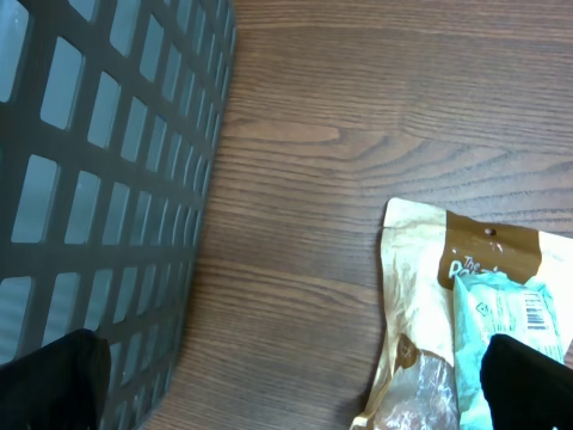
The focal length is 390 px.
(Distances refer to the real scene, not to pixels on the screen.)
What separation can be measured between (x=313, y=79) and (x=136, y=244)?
21.1 centimetres

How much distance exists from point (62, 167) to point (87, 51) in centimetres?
3.8

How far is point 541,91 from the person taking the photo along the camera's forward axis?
11.65 inches

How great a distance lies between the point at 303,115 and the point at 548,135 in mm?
189

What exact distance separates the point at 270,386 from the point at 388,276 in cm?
12.8

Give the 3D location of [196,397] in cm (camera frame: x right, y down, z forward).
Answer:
(-7.3, 14.8, 31.3)

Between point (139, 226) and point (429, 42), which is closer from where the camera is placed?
point (139, 226)

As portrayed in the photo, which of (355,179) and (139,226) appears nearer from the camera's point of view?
(139,226)

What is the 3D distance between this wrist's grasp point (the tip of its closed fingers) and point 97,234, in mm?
92

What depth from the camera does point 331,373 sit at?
0.299 metres

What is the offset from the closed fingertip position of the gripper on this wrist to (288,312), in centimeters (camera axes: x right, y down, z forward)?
(0.2, 4.3, 21.3)

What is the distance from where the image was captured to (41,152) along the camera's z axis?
0.366 ft

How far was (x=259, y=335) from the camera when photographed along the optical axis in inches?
12.21

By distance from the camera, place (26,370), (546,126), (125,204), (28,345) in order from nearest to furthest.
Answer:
(26,370) < (28,345) < (125,204) < (546,126)

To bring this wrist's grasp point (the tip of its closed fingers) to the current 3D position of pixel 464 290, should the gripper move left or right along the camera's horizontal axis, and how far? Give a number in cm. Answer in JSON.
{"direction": "right", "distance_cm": 11.4}

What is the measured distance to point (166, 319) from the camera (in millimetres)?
251

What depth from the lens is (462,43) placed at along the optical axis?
1.012 feet

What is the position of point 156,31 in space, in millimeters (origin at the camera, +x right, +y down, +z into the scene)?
(-56, -79, 167)

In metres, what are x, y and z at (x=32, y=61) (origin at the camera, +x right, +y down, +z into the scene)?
(-0.068, -0.041, 0.103)

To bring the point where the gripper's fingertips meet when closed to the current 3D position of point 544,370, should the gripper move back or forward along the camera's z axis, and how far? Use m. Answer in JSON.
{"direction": "back", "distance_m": 0.021}

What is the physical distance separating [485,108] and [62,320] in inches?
12.24

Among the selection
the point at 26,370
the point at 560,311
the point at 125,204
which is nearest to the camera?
the point at 26,370

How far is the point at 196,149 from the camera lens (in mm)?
253

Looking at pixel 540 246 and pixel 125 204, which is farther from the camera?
pixel 540 246

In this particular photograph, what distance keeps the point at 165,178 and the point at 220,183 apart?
12.2cm

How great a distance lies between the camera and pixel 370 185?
1.012 ft

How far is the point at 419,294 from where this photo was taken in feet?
0.861
